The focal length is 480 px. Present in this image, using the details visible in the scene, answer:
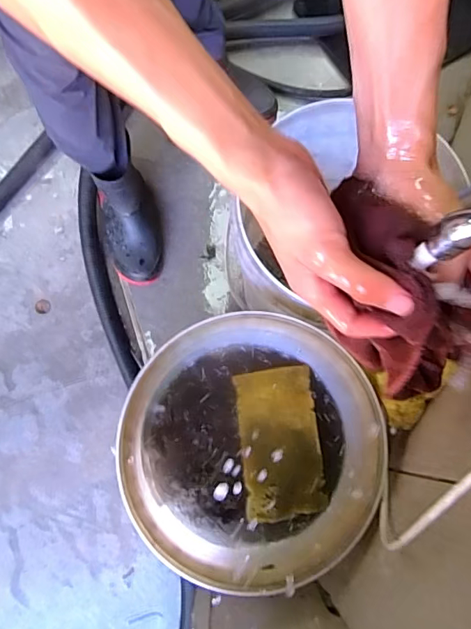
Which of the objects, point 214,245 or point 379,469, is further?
point 214,245

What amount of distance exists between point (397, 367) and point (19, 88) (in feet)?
3.60

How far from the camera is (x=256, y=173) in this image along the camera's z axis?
273 mm

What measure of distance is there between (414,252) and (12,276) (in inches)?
36.68

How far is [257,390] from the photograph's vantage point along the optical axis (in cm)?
68.1

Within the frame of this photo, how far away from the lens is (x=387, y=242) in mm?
278

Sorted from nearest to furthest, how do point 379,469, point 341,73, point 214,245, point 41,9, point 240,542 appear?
point 41,9 → point 379,469 → point 240,542 → point 214,245 → point 341,73

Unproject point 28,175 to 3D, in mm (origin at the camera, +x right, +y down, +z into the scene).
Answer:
(-439, -295, 1011)

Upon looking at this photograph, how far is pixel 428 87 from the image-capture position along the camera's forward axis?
0.28m

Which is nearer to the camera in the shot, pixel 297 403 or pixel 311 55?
pixel 297 403

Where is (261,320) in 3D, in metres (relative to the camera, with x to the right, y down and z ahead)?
(0.032, 0.007, 0.587)

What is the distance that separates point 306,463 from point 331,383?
11.4cm

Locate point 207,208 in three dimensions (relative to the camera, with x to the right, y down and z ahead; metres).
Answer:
(-0.060, -0.224, 1.007)

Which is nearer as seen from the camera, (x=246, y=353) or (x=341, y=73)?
(x=246, y=353)

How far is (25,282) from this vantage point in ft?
3.30

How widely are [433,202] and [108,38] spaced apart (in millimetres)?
211

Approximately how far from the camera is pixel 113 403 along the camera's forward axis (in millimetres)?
967

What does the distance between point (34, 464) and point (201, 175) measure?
68.0cm

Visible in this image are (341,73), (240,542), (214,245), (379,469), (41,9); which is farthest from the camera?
(341,73)

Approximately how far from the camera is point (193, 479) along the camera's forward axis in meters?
0.66

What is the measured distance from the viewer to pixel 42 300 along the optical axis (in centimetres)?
100.1

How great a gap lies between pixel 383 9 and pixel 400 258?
0.14 metres

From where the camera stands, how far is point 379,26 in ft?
0.89
